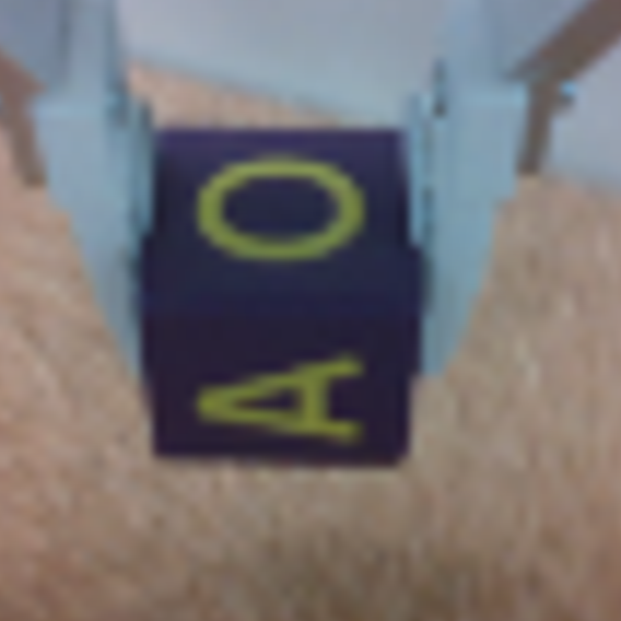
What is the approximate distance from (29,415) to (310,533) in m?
0.061

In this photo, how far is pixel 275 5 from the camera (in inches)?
12.73

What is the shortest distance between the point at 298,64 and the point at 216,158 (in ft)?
0.493

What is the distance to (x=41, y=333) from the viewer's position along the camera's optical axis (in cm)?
25.8

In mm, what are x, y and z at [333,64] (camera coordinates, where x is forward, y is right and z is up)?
(326, 6, 65)

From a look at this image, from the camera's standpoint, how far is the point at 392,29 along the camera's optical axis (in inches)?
12.54

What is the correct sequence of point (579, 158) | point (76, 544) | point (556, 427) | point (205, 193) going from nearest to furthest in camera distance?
point (205, 193) < point (76, 544) < point (556, 427) < point (579, 158)

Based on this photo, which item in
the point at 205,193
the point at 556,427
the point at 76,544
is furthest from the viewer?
the point at 556,427

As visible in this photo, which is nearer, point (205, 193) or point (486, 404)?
point (205, 193)

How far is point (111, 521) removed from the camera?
0.770 ft

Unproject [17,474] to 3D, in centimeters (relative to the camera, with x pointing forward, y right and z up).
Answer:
(23.8, -5.6, -3.2)

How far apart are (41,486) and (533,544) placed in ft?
0.315

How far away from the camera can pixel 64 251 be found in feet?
0.896

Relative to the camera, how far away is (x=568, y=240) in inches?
11.67

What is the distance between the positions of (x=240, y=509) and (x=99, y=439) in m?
0.031

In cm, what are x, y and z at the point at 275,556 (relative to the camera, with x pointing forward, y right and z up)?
(23.5, -0.7, -4.7)

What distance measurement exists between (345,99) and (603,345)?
0.330 ft

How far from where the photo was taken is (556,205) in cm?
30.4

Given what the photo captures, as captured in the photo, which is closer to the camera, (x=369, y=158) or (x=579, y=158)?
(x=369, y=158)

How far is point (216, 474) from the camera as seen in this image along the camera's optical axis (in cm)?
24.3

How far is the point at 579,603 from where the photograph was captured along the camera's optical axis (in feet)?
0.773

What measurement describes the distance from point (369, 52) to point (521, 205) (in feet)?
0.194

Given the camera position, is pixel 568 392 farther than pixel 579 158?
No
